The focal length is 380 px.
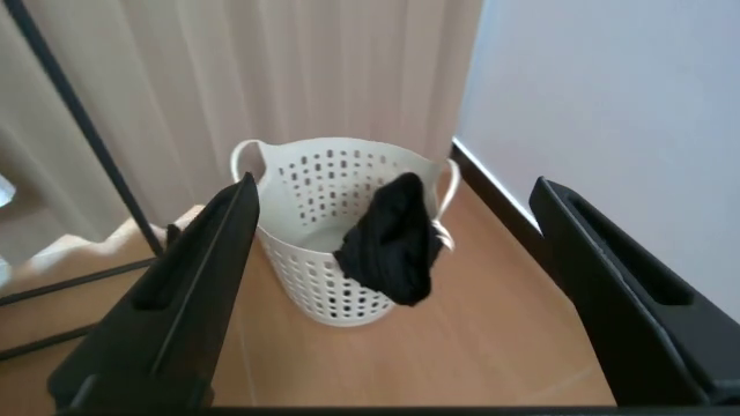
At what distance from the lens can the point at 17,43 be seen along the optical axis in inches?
29.63

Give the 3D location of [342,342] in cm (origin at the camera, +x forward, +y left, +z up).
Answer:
(90.4, 6.2, -32.2)

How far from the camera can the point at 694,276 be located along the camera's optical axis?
0.707 metres

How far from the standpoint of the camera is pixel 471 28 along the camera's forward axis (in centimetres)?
106.2

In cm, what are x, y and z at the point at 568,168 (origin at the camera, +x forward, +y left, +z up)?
(92.2, -48.8, 9.8)

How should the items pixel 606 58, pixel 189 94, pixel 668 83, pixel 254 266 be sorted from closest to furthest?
pixel 668 83, pixel 606 58, pixel 189 94, pixel 254 266

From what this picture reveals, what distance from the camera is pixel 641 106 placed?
0.724 metres

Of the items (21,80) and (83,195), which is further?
(83,195)

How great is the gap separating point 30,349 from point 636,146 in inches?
54.52

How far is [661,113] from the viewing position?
0.692 m

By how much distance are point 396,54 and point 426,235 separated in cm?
61.6

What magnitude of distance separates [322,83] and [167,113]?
1.332ft

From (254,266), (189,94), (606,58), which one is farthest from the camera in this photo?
(254,266)

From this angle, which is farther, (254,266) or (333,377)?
(254,266)

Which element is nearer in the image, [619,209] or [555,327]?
[619,209]

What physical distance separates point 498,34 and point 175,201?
103.5cm

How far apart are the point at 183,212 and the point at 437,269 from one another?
2.569 ft

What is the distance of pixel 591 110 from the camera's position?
2.703 feet

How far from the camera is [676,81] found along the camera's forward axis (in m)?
0.658

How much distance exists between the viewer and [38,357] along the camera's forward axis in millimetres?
852

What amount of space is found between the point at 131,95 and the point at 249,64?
281mm

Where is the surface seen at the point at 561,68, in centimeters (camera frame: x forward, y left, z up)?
(86.8, -44.4, 32.2)

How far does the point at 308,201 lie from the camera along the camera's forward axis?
1020 millimetres
